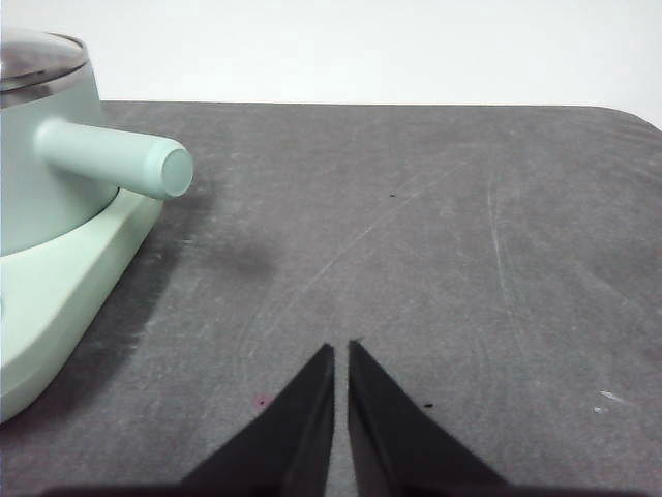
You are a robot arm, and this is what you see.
### Can you estimate how far the spot at pixel (494, 307) is from the spot at pixel (144, 391) (inches)?
8.9 in

### how much behind the spot at pixel (79, 382) is the spot at pixel (494, 307)
Measure in inches.
2.4 in

### Does the spot at pixel (27, 98) lie farther from the camera than the spot at pixel (550, 34)?
no

### Distance from camera to the spot at pixel (38, 261): does it exceed 20 in?
no

### Tell me if the spot at pixel (144, 391) is beyond 20 in from the camera.
no

### What depth would a depth sensor at the camera report for the spot at pixel (11, 417) (inches)?
9.4 in

